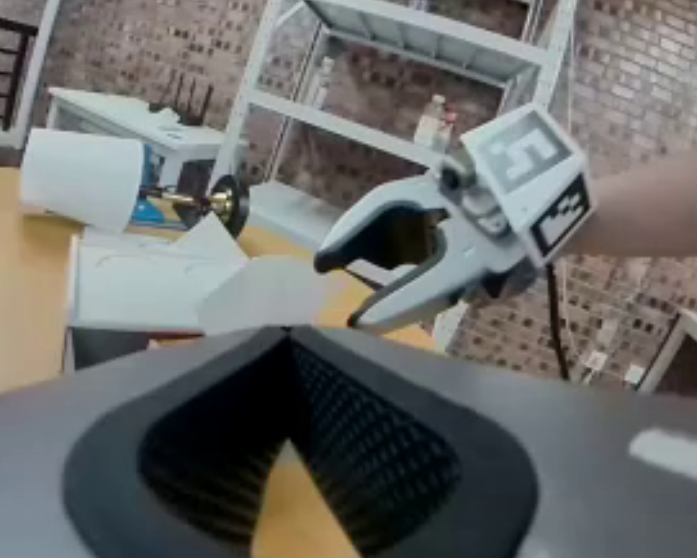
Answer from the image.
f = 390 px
Input: Give the depth of the surface at (610, 348) relative to the camera. Measure in centimeters. Round it.
Output: I'd say 183cm.
Input: I need to know if the box at (135, 289) is closer than 20cm to the camera.
Output: No.
Input: Camera distance of the surface at (111, 124)? Measure in centimeters. Round it.
Output: Maybe 120cm.
